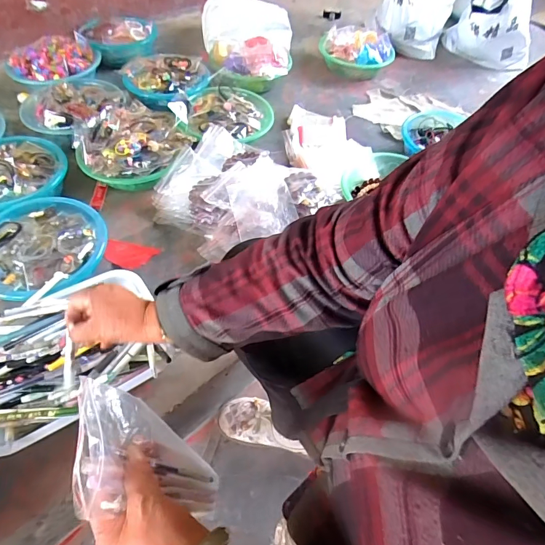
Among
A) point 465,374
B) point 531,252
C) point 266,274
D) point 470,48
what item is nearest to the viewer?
point 531,252

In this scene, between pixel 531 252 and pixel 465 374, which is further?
pixel 465 374

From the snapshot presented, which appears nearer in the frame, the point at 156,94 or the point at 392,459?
the point at 392,459

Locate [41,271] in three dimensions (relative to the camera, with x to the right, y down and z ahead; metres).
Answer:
(-0.401, -0.002, 0.685)

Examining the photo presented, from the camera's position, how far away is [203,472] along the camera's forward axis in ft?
1.349

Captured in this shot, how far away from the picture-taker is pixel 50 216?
746 mm

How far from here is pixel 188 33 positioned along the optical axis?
4.549 feet

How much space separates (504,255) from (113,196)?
0.868 m

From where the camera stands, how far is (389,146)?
1073 millimetres

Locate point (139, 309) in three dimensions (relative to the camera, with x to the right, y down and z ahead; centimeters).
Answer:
(-15.2, 4.2, 45.0)

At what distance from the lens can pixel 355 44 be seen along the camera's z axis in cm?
119.4

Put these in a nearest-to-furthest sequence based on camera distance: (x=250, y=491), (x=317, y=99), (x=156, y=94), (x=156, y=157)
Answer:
(x=250, y=491) < (x=156, y=157) < (x=156, y=94) < (x=317, y=99)

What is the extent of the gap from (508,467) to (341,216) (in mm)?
248

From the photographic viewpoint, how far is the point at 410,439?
223 mm

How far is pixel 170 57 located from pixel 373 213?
3.270ft

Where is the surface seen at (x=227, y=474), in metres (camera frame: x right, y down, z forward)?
(-0.084, 0.380, 0.743)

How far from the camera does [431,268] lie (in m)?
0.259

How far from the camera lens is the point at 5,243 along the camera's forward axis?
701 millimetres

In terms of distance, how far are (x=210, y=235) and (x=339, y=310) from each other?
47.0 centimetres

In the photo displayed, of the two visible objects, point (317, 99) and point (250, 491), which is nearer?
point (250, 491)

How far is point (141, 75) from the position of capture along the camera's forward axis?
1.041 meters

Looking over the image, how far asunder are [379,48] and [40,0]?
102.0 centimetres

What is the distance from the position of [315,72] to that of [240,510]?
4.100ft
